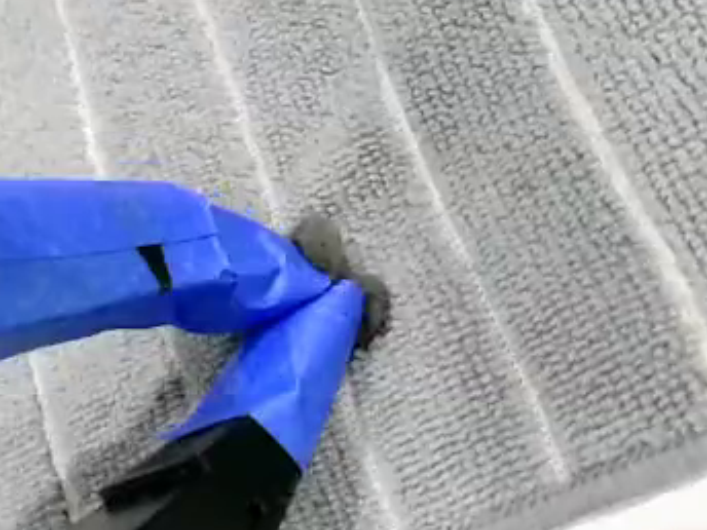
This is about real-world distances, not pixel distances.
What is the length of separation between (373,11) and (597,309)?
58mm

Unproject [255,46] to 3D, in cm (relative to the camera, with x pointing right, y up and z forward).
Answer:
(-1.6, 3.5, 14.9)

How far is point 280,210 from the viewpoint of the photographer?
5.57 inches

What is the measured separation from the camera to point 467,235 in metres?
0.131

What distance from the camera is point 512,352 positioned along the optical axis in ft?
0.417

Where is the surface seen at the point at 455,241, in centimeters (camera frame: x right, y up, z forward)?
(1.5, 0.3, 13.2)

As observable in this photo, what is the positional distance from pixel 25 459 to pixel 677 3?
130 millimetres

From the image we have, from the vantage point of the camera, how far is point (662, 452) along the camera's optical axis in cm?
11.7

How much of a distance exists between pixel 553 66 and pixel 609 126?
0.47 inches

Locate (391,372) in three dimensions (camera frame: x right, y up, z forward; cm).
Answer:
(0.6, -1.6, 13.6)

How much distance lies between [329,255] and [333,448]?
28 millimetres

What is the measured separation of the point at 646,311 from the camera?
118 mm

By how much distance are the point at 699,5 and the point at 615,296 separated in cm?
4.1

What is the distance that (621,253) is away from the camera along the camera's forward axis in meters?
0.121

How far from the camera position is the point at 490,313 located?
0.129 m

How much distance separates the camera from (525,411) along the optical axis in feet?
0.412

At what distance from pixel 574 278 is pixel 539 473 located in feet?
0.086

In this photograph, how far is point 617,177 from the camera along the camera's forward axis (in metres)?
0.122
